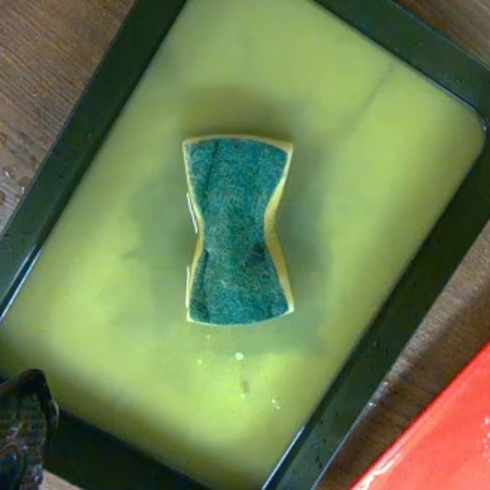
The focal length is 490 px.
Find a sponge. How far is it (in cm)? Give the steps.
Position in the image: (236, 163)
Endpoints: (237, 136), (237, 323)
Span in pixels = 323 - 136 = 187 px
True span ≈ 9.0 cm
Depth = focal length × true span / span in pixels = 490 × 9.0 / 187 = 23.6 cm
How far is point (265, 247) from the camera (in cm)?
23.6
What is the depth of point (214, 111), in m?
0.253
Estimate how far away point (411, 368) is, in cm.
27.8
